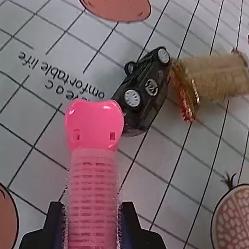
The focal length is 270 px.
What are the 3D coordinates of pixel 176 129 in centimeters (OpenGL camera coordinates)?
(3.8, -0.3, -19.5)

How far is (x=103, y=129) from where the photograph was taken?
121 mm

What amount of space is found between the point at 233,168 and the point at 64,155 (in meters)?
0.132

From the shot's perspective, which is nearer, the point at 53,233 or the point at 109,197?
the point at 53,233

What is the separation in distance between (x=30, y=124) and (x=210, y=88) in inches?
5.05

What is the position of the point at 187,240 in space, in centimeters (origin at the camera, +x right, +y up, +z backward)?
(4.4, -7.6, -16.6)

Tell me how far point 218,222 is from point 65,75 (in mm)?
150

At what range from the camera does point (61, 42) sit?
188mm

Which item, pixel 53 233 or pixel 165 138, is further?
pixel 165 138

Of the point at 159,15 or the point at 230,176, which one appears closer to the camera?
the point at 230,176

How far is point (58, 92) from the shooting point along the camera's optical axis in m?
0.172

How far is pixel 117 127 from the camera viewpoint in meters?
0.123

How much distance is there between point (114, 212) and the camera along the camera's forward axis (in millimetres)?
110

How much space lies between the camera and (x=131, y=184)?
16.7 centimetres

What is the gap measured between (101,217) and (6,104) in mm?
96

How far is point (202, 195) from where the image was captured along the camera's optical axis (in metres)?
0.183

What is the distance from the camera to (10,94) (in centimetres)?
15.9

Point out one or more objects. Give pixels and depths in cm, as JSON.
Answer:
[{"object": "pink roller", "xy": [92, 235], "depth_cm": 10.2}]
